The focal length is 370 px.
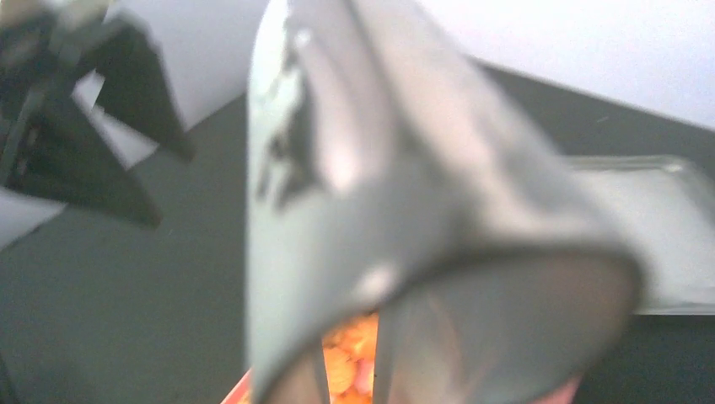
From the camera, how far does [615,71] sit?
1.638ft

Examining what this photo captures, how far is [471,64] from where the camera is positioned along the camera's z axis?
0.598 meters

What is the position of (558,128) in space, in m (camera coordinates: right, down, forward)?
(0.268, -0.098, 0.474)

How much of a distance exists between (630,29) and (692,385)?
414 millimetres

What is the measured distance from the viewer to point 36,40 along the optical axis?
16.5cm

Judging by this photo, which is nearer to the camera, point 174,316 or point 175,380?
point 175,380

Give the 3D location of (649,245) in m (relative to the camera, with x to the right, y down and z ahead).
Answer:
(0.286, 0.041, 0.349)

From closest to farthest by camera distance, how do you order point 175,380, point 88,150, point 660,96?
point 88,150, point 175,380, point 660,96

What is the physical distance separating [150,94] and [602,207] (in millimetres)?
429

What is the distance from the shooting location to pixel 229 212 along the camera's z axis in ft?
1.476

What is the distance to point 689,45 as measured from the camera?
43.1 cm

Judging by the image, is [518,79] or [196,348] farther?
[518,79]

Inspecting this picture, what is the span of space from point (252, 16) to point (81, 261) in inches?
18.87

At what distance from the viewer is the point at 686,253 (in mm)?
338

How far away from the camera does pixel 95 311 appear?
0.383 m

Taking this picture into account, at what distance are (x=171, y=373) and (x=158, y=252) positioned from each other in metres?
0.148

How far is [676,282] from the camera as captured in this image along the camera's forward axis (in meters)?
0.322

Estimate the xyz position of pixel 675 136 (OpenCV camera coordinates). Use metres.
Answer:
(0.394, -0.081, 0.441)

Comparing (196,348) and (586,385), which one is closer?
(586,385)

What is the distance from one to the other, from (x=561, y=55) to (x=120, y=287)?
658 mm

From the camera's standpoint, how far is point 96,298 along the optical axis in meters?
0.395

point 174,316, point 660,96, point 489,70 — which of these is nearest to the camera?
point 174,316
